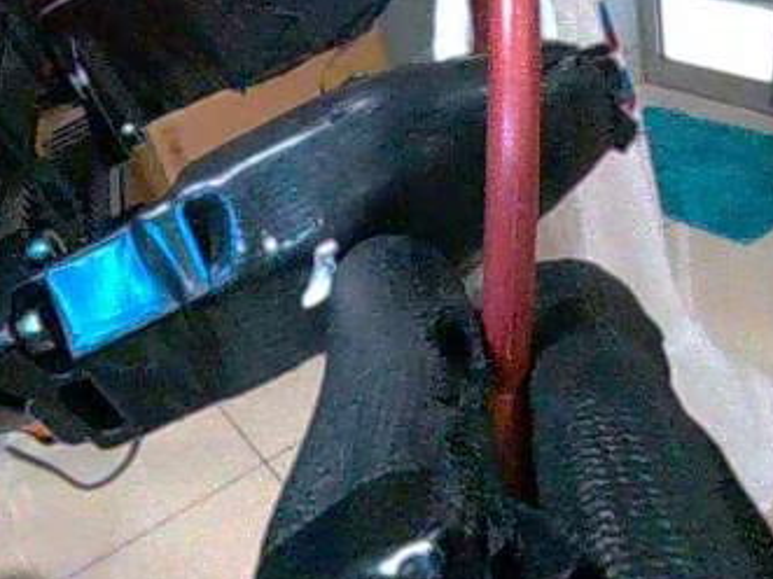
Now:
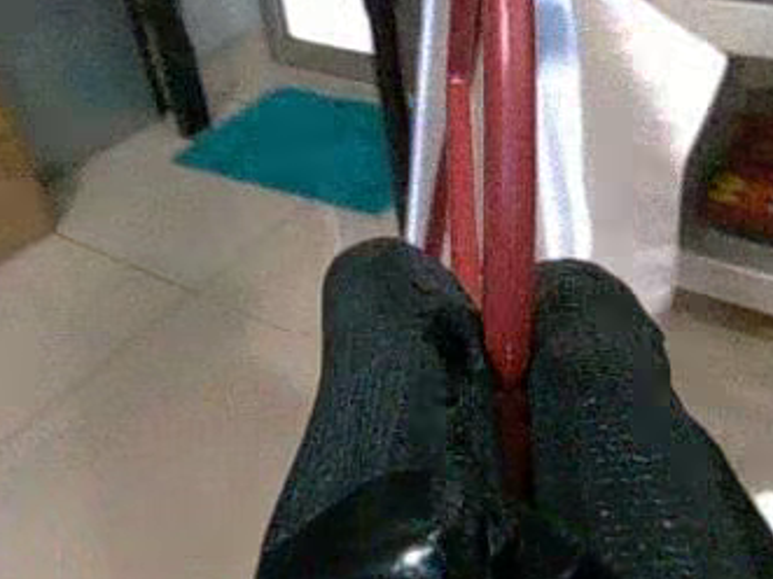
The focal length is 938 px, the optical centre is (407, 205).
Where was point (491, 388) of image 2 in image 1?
on the gripper
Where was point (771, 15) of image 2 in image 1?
out of view
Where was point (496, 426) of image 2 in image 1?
on the gripper
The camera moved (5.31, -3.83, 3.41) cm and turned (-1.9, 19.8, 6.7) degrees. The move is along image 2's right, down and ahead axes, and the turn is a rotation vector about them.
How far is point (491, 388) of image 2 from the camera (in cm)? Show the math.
In image 1: it moves with the camera, so can't triangulate
Depth ≈ 7.7 cm
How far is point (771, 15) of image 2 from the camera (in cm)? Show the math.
In image 1: out of view, so can't triangulate
Depth ≈ 97.4 cm
